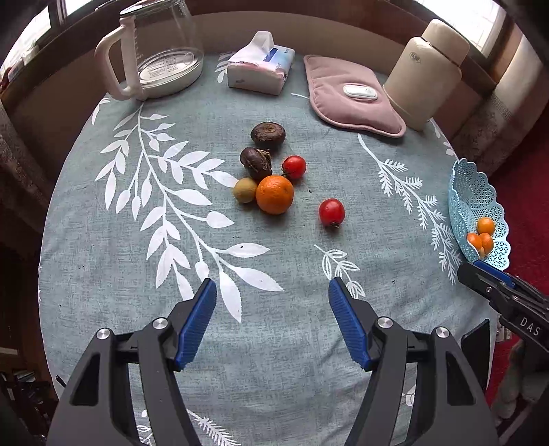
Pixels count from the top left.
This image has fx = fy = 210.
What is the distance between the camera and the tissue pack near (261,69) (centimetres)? About 26.1 cm.
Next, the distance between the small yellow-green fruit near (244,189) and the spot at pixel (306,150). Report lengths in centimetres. About 10.8 cm.
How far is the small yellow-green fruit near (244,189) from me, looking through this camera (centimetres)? About 21.1 cm.
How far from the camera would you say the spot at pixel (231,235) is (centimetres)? About 21.3 cm.
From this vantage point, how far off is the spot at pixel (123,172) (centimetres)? About 21.8 cm.
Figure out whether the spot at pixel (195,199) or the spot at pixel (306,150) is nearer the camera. The spot at pixel (195,199).
